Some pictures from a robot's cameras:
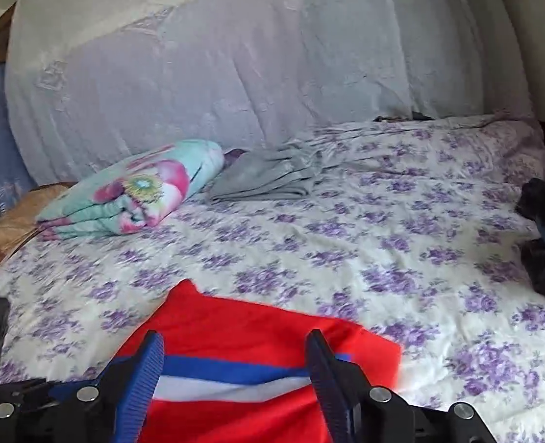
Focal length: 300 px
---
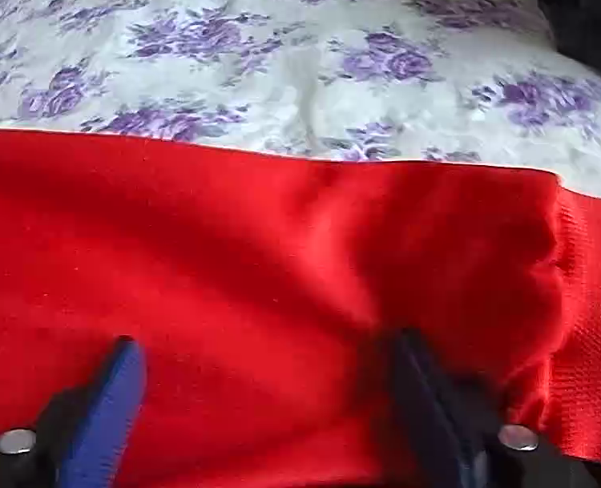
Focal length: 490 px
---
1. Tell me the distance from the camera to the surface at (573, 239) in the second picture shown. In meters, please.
0.098 metres
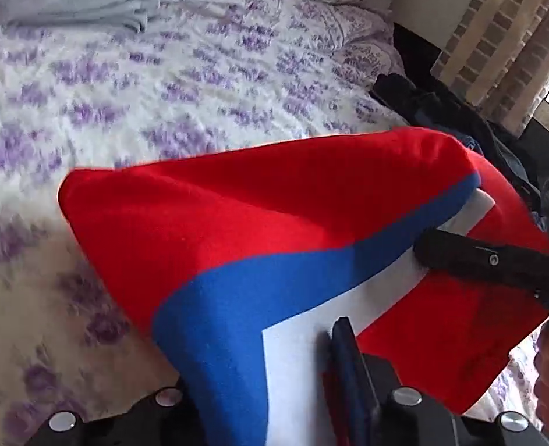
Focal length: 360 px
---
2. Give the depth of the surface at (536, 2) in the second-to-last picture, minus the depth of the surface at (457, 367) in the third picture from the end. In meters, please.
0.058 metres
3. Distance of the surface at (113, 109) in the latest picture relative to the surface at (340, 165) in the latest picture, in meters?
0.238 metres
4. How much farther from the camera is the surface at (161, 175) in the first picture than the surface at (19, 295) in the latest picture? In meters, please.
0.493 metres
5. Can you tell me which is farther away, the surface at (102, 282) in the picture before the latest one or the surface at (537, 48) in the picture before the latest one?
The surface at (537, 48) in the picture before the latest one
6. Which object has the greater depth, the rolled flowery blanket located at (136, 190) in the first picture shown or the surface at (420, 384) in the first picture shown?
The rolled flowery blanket located at (136, 190) in the first picture shown
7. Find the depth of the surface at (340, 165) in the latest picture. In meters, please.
0.169 metres
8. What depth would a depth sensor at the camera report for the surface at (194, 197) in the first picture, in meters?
0.774 metres
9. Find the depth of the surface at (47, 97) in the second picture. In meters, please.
0.217 metres
